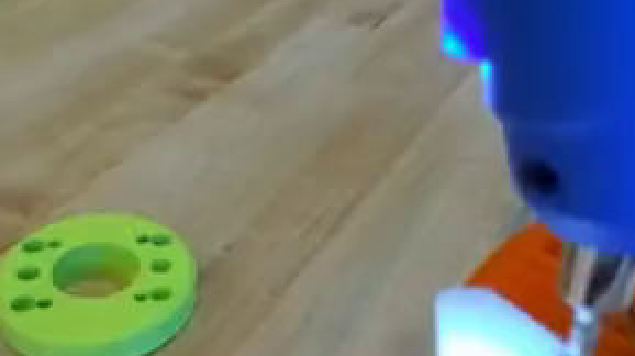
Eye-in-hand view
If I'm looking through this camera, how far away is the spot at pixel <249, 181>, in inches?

18.8

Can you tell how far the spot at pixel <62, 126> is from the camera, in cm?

51.1

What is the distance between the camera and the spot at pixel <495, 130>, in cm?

54.3

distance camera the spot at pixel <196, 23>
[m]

0.643

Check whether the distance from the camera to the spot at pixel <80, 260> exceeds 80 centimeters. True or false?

false

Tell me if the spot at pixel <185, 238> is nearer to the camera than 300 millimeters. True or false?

false

